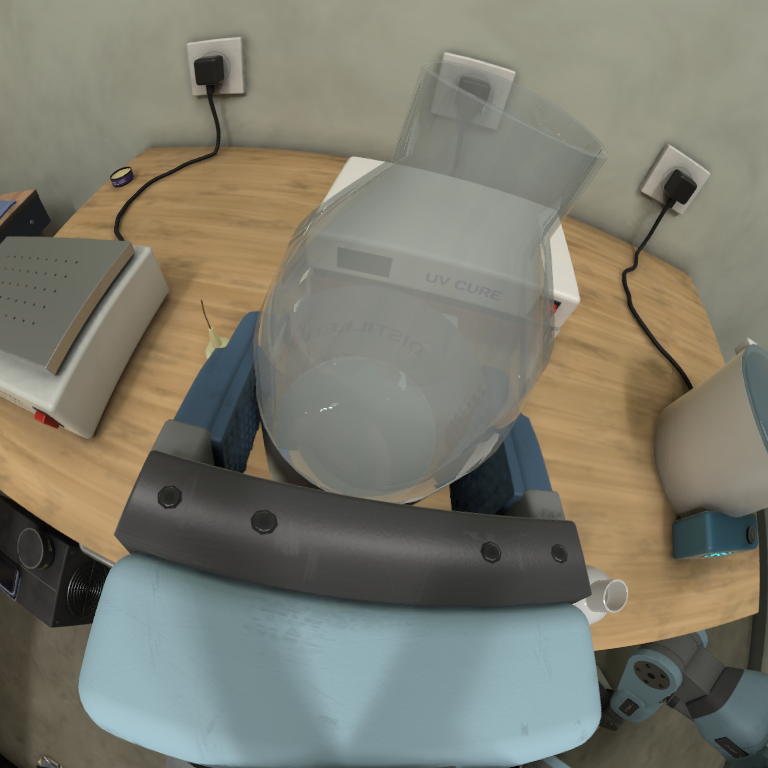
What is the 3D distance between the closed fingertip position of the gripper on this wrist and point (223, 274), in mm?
246

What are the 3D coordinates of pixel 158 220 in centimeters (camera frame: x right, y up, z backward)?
(-25.8, 18.7, -33.7)

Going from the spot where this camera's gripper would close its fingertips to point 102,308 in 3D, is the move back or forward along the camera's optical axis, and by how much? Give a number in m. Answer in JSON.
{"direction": "forward", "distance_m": 0.072}

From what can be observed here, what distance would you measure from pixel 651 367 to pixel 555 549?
0.365 m

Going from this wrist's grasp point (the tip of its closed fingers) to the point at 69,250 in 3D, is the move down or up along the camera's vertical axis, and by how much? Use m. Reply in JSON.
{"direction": "up", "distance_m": 0.108}

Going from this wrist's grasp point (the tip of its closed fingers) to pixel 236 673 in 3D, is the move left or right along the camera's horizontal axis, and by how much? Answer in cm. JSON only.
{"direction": "left", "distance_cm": 1.6}

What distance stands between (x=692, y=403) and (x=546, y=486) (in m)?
0.271

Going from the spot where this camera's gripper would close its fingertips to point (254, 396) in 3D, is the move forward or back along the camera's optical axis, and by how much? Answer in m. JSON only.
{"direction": "back", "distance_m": 0.027}

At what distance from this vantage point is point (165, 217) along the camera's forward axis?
0.340 metres

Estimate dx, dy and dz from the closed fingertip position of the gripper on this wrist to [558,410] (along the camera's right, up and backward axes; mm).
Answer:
(150, -23, -151)

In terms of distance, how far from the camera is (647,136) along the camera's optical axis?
0.302 meters

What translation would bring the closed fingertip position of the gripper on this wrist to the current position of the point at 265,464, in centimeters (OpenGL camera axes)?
(-7.4, -5.5, -10.1)

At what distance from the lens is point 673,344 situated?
35.2 centimetres

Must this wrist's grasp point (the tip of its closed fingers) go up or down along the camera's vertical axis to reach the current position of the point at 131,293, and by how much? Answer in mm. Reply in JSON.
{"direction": "up", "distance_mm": 68}

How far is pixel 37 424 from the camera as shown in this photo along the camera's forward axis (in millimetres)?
211

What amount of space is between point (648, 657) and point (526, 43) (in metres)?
0.929

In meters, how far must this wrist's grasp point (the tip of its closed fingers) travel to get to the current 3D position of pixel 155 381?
0.208

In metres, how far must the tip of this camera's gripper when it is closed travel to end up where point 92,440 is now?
0.238

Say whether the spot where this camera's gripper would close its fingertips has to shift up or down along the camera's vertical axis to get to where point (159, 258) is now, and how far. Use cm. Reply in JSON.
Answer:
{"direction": "up", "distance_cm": 12.5}

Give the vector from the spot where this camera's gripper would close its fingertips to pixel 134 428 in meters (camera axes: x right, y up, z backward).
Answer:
(-0.180, -0.034, -0.096)
